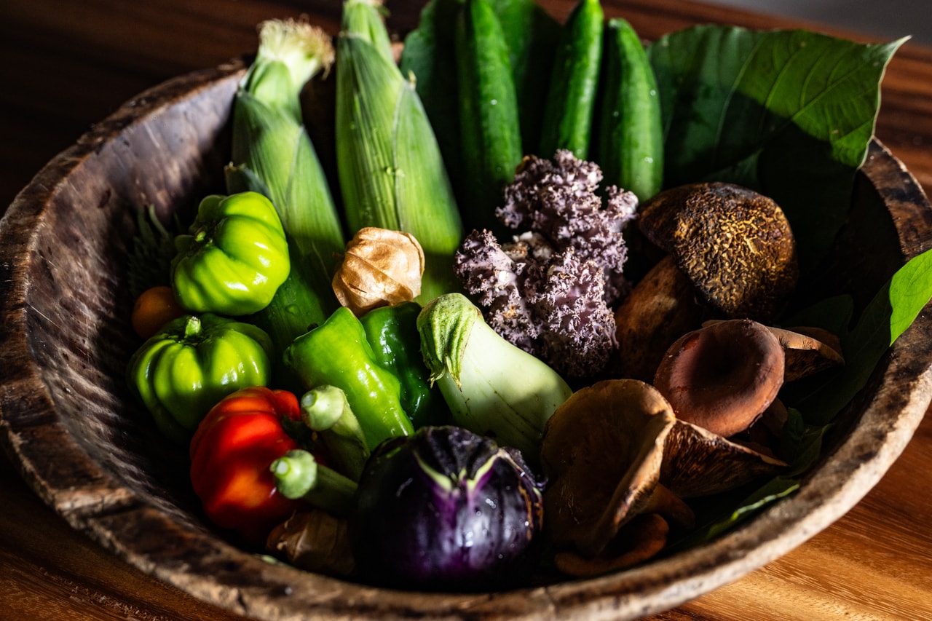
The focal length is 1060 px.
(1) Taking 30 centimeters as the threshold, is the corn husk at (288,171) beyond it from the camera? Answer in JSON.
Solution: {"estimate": true}
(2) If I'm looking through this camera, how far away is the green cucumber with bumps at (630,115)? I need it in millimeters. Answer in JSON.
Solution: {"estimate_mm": 654}
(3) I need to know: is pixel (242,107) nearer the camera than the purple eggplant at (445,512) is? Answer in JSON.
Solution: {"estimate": false}
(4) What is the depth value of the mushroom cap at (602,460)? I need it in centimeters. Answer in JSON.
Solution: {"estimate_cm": 49.4}
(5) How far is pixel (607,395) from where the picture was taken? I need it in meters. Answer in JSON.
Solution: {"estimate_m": 0.494}
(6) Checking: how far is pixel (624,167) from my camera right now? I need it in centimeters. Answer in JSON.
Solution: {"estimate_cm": 64.5}
